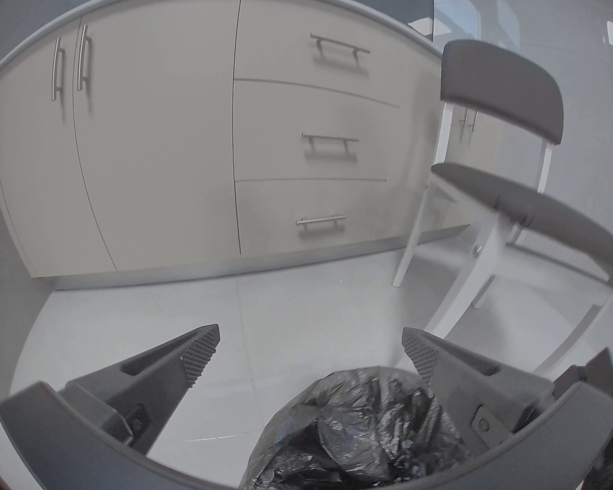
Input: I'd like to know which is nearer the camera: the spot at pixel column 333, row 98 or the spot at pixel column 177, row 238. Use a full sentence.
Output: Between the spot at pixel column 333, row 98 and the spot at pixel column 177, row 238, the one that comes first in depth is the spot at pixel column 333, row 98.
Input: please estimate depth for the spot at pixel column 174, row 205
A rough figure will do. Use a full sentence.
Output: Measured from the camera, the spot at pixel column 174, row 205 is 0.41 m away.
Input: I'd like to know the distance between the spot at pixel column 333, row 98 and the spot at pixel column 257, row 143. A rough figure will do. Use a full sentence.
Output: From the spot at pixel column 333, row 98 to the spot at pixel column 257, row 143 it is 0.21 m.
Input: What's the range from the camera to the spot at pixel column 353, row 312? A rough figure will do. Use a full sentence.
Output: The z-distance from the camera to the spot at pixel column 353, row 312 is 0.57 m.
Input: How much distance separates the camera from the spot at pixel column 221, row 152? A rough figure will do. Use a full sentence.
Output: Seen from the camera, the spot at pixel column 221, row 152 lies at a depth of 0.39 m.
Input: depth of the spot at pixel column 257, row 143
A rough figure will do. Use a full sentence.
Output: From the viewpoint of this photo, the spot at pixel column 257, row 143 is 0.40 m away.
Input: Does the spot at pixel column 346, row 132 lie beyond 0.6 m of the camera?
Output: No.
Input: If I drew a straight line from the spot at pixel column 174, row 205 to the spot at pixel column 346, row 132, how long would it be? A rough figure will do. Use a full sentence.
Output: The real-world distance between the spot at pixel column 174, row 205 and the spot at pixel column 346, row 132 is approximately 0.47 m.
